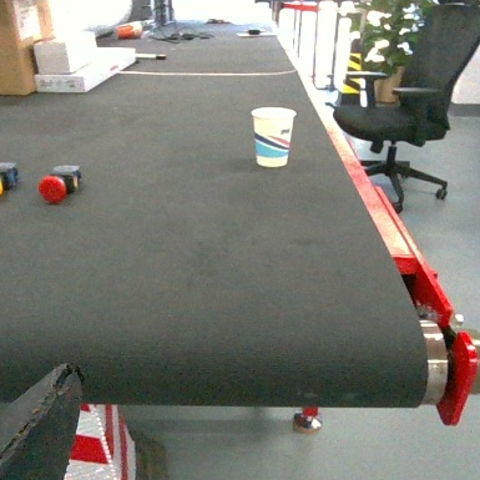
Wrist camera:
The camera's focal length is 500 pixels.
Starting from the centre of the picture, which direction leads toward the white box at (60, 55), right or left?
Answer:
left
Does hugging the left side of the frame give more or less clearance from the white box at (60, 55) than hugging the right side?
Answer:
less
